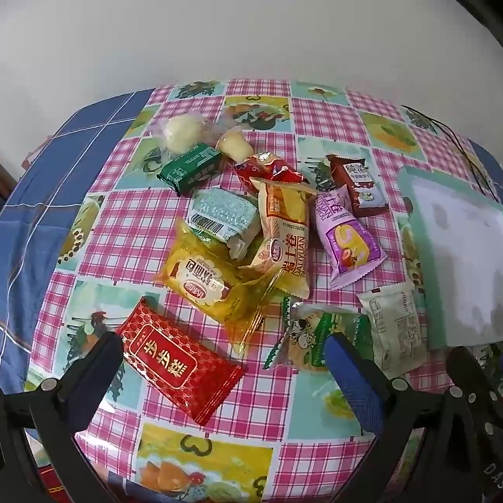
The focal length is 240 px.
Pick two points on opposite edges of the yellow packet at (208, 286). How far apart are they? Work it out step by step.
Real size: about 9.0 cm
Endpoints: (164, 263), (263, 314)
Size in pixels = sqrt((263 - 164)^2 + (314 - 263)^2) = 111 px
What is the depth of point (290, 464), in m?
0.14
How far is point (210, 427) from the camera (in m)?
0.16
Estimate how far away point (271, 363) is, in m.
0.18
